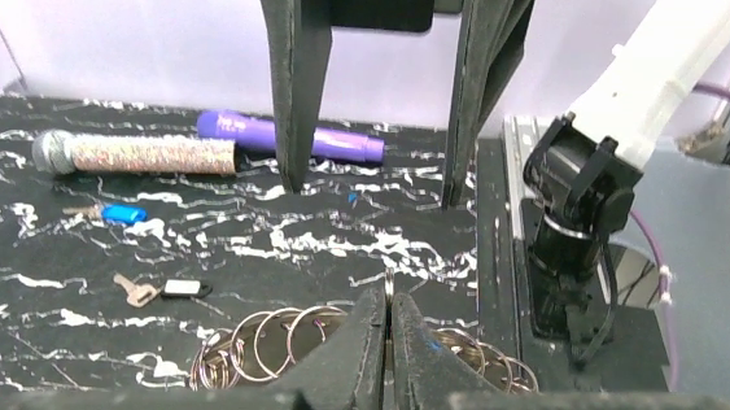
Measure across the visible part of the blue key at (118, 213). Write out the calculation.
True size ≈ 5.0 cm
Opposite edges: (101, 210), (145, 218)
Size in pixels = √((145 - 101)² + (218 - 210)²) = 45 px
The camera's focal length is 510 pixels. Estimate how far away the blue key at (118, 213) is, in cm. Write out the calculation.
Depth = focal length × true size / size in pixels = 510 × 5.0 / 45 = 56.7 cm
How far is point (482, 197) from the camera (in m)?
0.62
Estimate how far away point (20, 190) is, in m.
0.58
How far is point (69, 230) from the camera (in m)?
0.53
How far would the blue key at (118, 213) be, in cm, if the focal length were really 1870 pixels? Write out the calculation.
Depth = focal length × true size / size in pixels = 1870 × 5.0 / 45 = 207.8 cm
